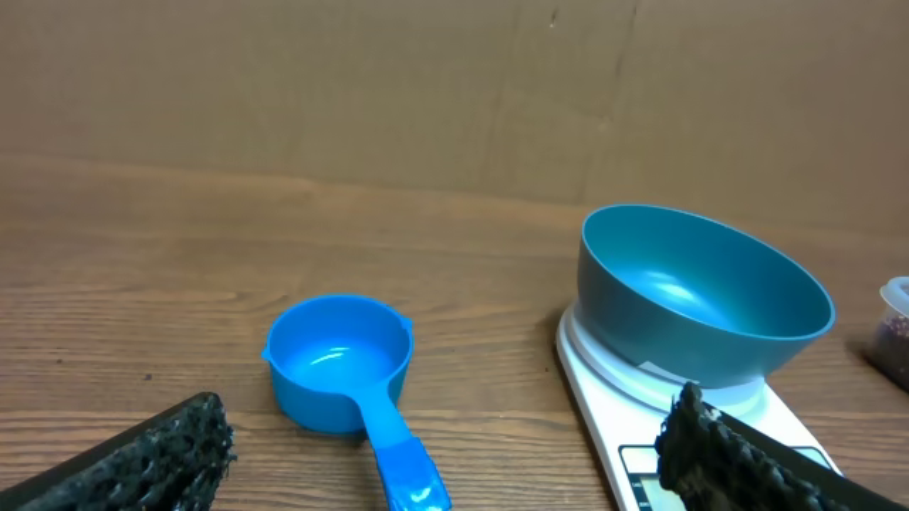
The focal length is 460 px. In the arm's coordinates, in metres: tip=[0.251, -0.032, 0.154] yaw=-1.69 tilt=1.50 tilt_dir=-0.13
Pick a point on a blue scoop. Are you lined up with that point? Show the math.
Blue scoop: at (338, 347)
Where the gripper would land, going straight down: below the image
Offset right in the image: about -0.057 m
Offset up in the image: about 0.183 m
Image right, in the arm's axes = (cos(yaw), sin(yaw)) = (cos(-1.69), sin(-1.69)) = (-0.119, -0.993)
Image up, in the arm's axes = (-sin(yaw), cos(yaw)) = (0.993, -0.119)
Move = offset right * image right + offset up * image up = -0.057 * (-0.119, -0.993) + 0.183 * (0.993, -0.119) = (0.189, 0.035) m
Target = tip + move = (0.251, -0.032) + (0.189, 0.035) = (0.440, 0.003) m
Length of the move = sqrt(0.189^2 + 0.035^2) = 0.192 m
Lined up (within 0.02 m)? 0.192 >= 0.02, so no
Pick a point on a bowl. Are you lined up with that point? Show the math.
Bowl: at (705, 307)
Where the gripper would land, going straight down: below the image
Offset right in the image: about 0.230 m
Offset up in the image: about 0.244 m
Image right, in the arm's axes = (cos(yaw), sin(yaw)) = (cos(-1.69), sin(-1.69)) = (-0.119, -0.993)
Image up, in the arm's axes = (-sin(yaw), cos(yaw)) = (0.993, -0.119)
Move = offset right * image right + offset up * image up = 0.230 * (-0.119, -0.993) + 0.244 * (0.993, -0.119) = (0.215, -0.257) m
Target = tip + move = (0.251, -0.032) + (0.215, -0.257) = (0.466, -0.289) m
Length of the move = sqrt(0.215^2 + (-0.257)^2) = 0.335 m
Lined up (within 0.02 m)? 0.335 >= 0.02, so no
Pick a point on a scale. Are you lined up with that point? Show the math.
Scale: at (622, 391)
Where the gripper would land, going straight down: below the image
Offset right in the image: about 0.138 m
Offset up in the image: about 0.159 m
Image right, in the arm's axes = (cos(yaw), sin(yaw)) = (cos(-1.69), sin(-1.69)) = (-0.119, -0.993)
Image up, in the arm's axes = (-sin(yaw), cos(yaw)) = (0.993, -0.119)
Move = offset right * image right + offset up * image up = 0.138 * (-0.119, -0.993) + 0.159 * (0.993, -0.119) = (0.141, -0.156) m
Target = tip + move = (0.251, -0.032) + (0.141, -0.156) = (0.392, -0.188) m
Length of the move = sqrt(0.141^2 + (-0.156)^2) = 0.210 m
Lined up (within 0.02 m)? 0.210 >= 0.02, so no
